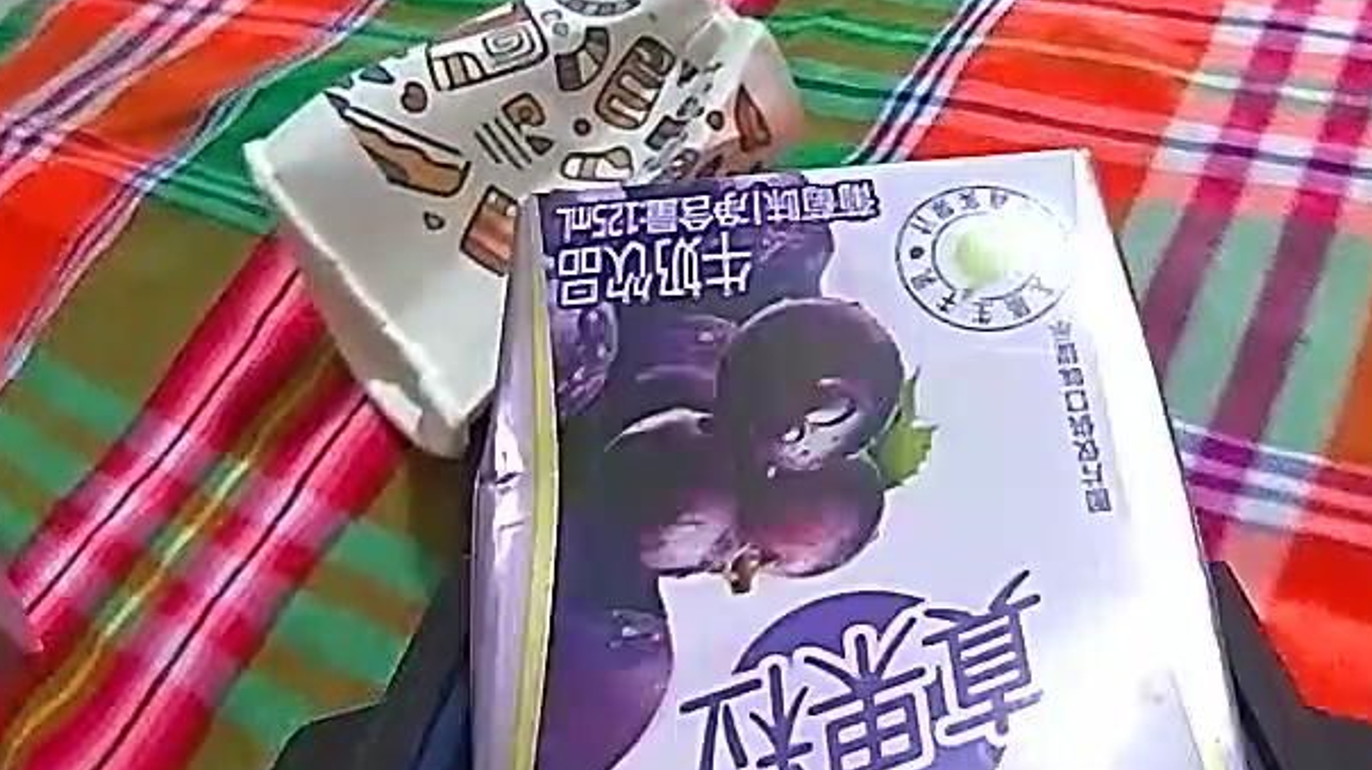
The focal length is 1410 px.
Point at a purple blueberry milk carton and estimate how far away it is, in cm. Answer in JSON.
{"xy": [834, 587], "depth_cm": 9.3}
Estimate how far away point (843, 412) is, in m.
0.102
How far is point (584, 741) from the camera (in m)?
0.086
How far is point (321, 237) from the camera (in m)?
0.216
